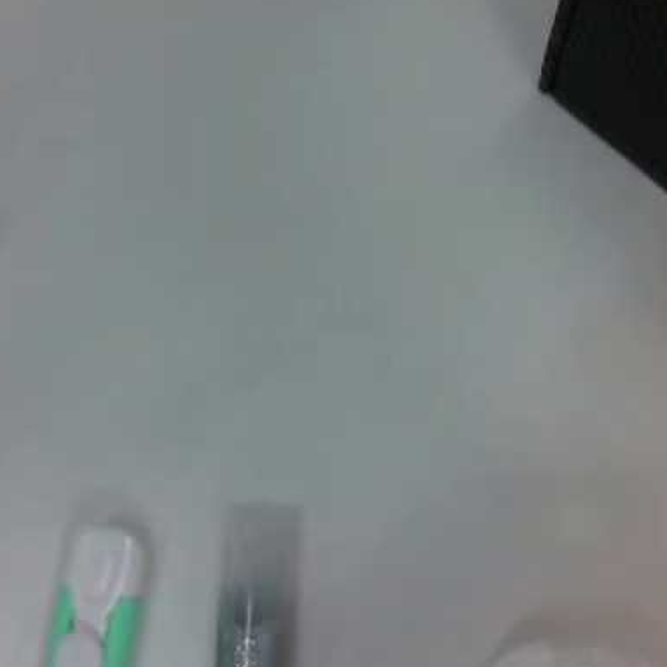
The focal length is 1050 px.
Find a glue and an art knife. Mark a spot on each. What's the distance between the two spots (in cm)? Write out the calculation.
Glue: at (255, 606), depth ≈ 20.8 cm
Art knife: at (93, 606), depth ≈ 21.3 cm
Offset in the image plane ≈ 3.3 cm
Depth offset = 21.3 - 20.8 = 0.5 cm
Total distance = √(offset in the image plane² + depth offset²) = √(3.3² + 0.5²) = 3.3 cm
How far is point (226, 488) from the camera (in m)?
0.22
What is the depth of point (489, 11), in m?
0.24
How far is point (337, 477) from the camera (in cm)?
21.8
